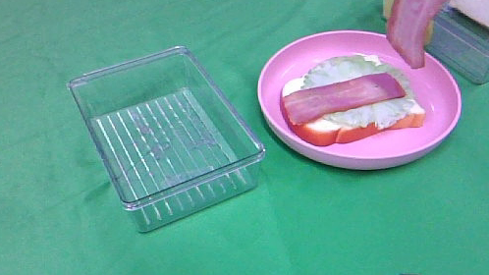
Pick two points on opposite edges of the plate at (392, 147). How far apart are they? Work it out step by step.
Actual span ~ 20.7 cm
Edges: (258, 100), (461, 100)
Span in pixels = 461 - 258 = 203 px
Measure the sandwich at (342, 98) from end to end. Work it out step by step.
Actual span ~ 14.2 cm
Edges: (283, 112), (410, 84)
Span in pixels = sqrt((410 - 283)**2 + (112 - 84)**2) = 130 px
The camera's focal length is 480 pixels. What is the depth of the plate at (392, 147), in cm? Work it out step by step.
Depth = focal length * actual span / span in pixels = 480 * 20.7 / 203 = 48.9 cm
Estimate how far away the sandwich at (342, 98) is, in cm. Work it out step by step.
Depth = focal length * actual span / span in pixels = 480 * 14.2 / 130 = 52.4 cm
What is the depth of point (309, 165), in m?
0.48
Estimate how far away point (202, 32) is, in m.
0.64
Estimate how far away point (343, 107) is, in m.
0.49
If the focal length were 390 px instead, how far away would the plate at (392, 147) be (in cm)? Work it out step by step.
Depth = focal length * actual span / span in pixels = 390 * 20.7 / 203 = 39.8 cm
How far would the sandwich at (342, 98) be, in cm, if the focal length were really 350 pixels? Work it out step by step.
Depth = focal length * actual span / span in pixels = 350 * 14.2 / 130 = 38.2 cm
